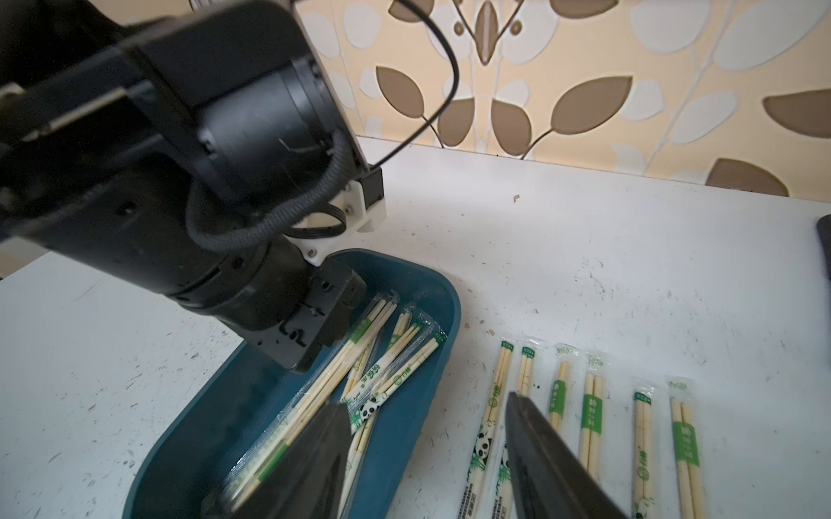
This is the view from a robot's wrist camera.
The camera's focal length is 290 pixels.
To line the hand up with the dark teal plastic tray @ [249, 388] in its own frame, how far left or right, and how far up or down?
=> Left 156 millimetres and down 128 millimetres
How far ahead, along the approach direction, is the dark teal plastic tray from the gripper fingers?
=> About 119 millimetres
